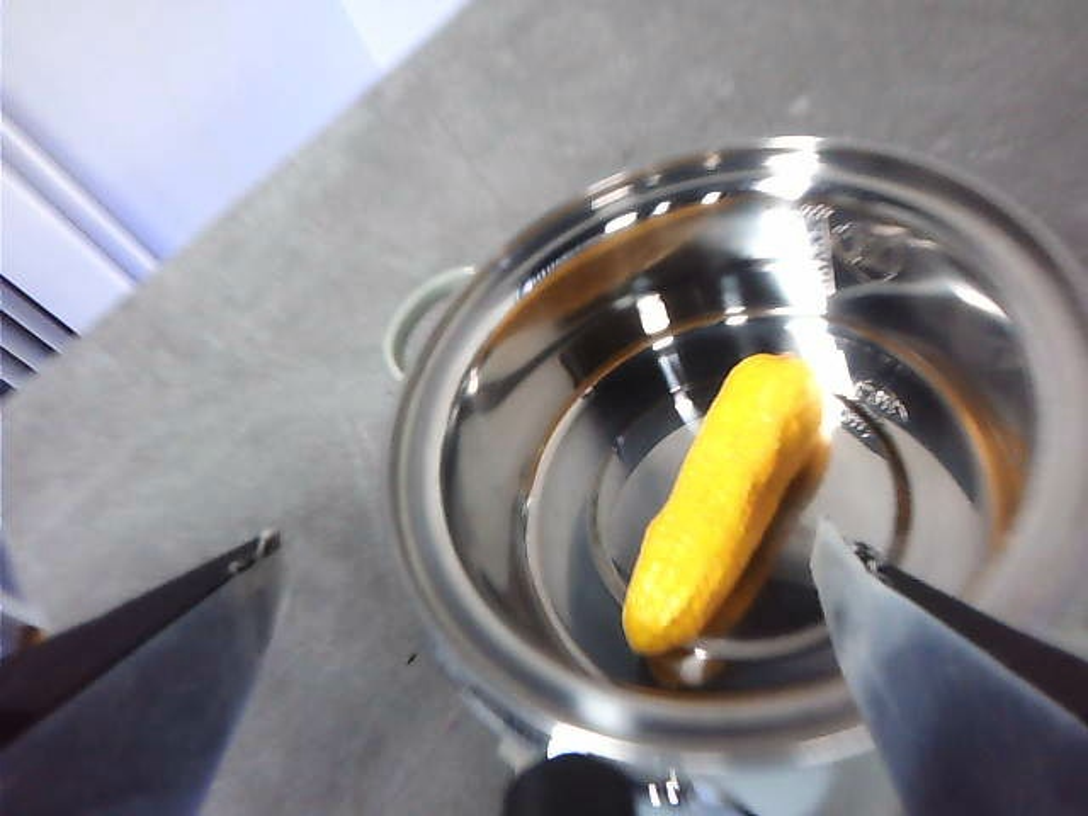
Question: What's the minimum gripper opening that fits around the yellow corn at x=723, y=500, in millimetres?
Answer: About 40 mm across.

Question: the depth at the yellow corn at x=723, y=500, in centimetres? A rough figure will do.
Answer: Somewhere near 28 cm.

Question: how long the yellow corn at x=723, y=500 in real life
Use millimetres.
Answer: around 127 mm

